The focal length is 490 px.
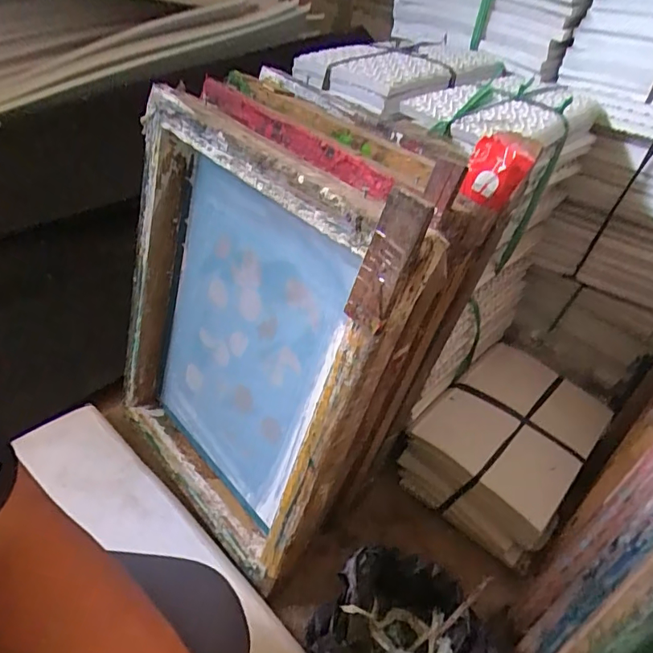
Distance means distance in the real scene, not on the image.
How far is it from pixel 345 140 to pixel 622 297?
0.483m

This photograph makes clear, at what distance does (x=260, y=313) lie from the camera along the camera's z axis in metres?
0.516

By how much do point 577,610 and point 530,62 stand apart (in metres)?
0.631

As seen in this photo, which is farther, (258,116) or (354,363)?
(258,116)

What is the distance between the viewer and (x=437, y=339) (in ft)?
1.759

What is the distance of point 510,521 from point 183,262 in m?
0.508

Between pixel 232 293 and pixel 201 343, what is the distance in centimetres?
9.7

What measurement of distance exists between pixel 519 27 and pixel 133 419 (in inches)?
27.43

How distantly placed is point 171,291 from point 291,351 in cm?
22.1

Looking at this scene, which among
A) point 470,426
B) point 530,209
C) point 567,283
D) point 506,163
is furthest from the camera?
point 567,283

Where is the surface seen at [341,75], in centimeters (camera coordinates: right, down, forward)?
(1.7, -28.7, 56.1)

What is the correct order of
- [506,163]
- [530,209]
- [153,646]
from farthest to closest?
[530,209] → [506,163] → [153,646]

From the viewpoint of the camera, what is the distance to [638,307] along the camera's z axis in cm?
69.8

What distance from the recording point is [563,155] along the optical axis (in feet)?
1.917

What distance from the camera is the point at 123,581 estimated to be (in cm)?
35.2

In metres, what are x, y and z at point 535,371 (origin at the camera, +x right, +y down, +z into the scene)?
(0.326, 0.070, 0.766)

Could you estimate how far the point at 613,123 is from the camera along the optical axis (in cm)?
60.0

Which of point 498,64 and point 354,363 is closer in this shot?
point 354,363

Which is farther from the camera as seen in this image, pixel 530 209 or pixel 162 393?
pixel 162 393

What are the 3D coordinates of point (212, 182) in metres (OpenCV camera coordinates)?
(-0.118, -0.149, 0.510)

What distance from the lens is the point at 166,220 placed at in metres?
0.575

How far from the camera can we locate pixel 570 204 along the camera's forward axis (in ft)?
2.180

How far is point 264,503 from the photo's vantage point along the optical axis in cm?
59.0
